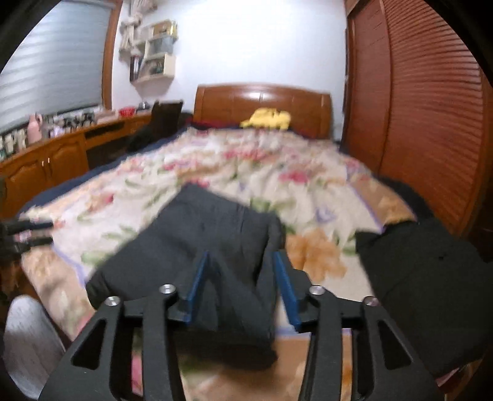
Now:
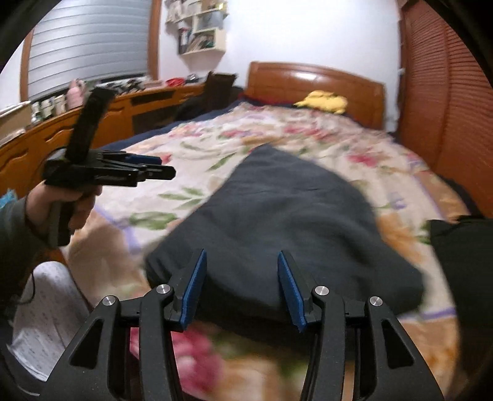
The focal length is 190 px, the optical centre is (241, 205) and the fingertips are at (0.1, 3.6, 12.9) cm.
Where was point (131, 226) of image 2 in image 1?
[81, 263]
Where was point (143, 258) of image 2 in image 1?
[86, 288]
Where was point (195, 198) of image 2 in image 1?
[128, 237]
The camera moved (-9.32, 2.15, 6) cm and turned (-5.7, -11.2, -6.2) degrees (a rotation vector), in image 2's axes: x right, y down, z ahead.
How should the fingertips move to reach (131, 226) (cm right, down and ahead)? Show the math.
Match in image 1: (81, 263)
Lens distortion: too large to triangulate
Depth: about 27.9 cm
Right of the camera: about -18.4 cm
Down from the camera: about 3.7 cm
From the fingertips = (right, down, depth) - fingertips = (-18.4, 3.7, 27.9) - (0.1, 3.6, 12.9) = (-18.5, 0.1, 15.0) cm
Would the fingertips close on that exact spot? no
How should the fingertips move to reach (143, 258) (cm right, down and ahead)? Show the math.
Match in image 1: (86, 288)
Lens distortion: too large to triangulate
Depth: about 21.7 cm
Right of the camera: about -12.6 cm
Down from the camera: about 7.0 cm
From the fingertips = (right, down, depth) - fingertips = (-12.6, 7.0, 21.7) - (0.1, 3.6, 12.9) = (-12.7, 3.4, 8.8) cm
Would the fingertips close on that exact spot? no
